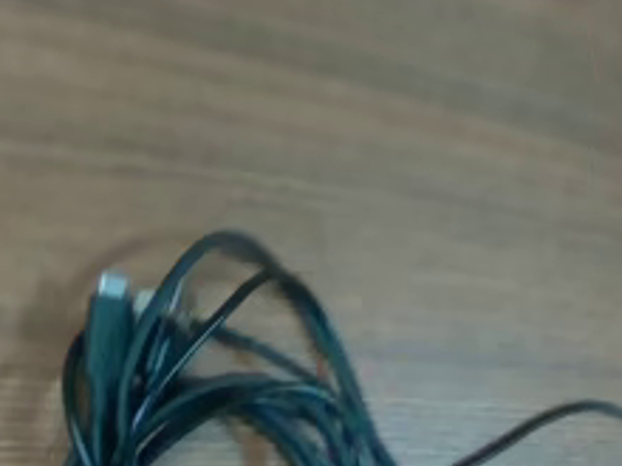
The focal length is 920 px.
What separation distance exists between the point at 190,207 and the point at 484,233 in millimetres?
127

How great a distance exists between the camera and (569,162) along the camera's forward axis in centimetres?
40.0

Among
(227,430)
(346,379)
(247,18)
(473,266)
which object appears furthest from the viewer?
(473,266)

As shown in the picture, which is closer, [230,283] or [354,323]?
[230,283]

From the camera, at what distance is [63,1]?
0.924 feet

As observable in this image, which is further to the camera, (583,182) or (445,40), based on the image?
(583,182)

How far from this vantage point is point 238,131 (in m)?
0.306

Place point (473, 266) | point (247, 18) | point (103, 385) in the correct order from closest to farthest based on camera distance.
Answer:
1. point (103, 385)
2. point (247, 18)
3. point (473, 266)

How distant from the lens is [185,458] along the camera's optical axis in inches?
10.33

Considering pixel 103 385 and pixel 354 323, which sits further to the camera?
pixel 354 323

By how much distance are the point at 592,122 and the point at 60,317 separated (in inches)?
10.28

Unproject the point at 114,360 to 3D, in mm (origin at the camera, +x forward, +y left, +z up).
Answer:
(241, 53, -34)

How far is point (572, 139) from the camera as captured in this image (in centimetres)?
40.5

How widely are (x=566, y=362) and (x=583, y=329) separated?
1.9 centimetres

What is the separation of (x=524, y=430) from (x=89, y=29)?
0.209 m

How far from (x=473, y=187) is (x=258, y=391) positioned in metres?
0.136

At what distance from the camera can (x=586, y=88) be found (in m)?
0.419

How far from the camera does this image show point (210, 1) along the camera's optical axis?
31.4cm

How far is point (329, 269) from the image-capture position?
0.311 m

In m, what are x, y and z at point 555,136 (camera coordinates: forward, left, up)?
(0.399, -0.101, 0.039)

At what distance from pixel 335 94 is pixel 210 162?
6.2 cm

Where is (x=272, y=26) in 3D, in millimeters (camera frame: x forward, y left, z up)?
(326, 14, 71)

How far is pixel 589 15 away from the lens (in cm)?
43.5
